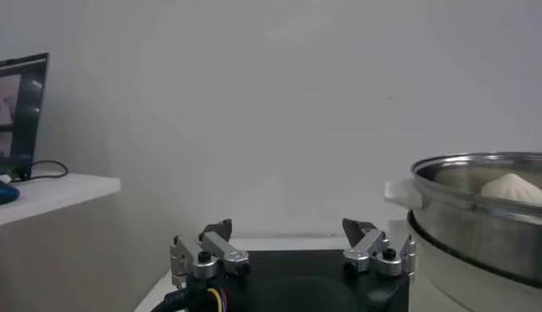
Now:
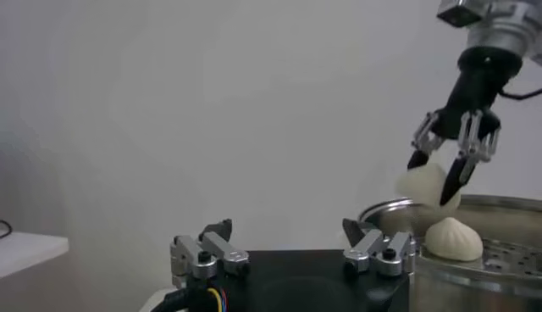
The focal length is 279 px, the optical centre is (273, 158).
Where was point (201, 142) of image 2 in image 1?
[241, 95]
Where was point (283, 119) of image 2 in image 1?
[325, 72]
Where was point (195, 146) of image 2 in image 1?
[234, 99]
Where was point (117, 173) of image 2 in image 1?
[157, 125]
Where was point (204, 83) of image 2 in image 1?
[245, 33]
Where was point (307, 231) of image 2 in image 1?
[345, 189]
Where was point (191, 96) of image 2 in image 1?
[231, 47]
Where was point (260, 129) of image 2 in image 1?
[301, 82]
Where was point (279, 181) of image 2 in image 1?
[319, 137]
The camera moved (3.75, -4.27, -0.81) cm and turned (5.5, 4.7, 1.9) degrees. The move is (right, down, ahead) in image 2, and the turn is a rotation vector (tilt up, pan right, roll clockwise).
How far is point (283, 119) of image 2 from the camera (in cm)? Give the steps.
Same point in image 1: (325, 72)
Lens distortion: small
With the camera's turn undone = (325, 72) rotated by (-5.5, -4.7, -1.9) degrees = (298, 100)
Parallax in y = 100 - 119 = -19 px
Pixels from centre = 100 - 158 = -58 px
Depth = (focal length · move down - pixels from centre · move ahead) / parallax = (279 · (-4.27) - (-58) · (-0.81)) / (-19) = (-1191.33 - 46.98) / (-19) = -1238.31 / (-19) = 65.2 cm
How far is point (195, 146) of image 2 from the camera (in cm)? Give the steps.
Same point in image 1: (234, 99)
Lens distortion: small
With the camera's turn undone = (234, 99) rotated by (-5.5, -4.7, -1.9) degrees = (210, 128)
Parallax in y = 128 - 146 = -18 px
Pixels from centre = 128 - 158 = -30 px
Depth = (focal length · move down - pixels from centre · move ahead) / parallax = (279 · (-4.27) - (-30) · (-0.81)) / (-18) = (-1191.33 - 24.3) / (-18) = -1215.63 / (-18) = 67.5 cm
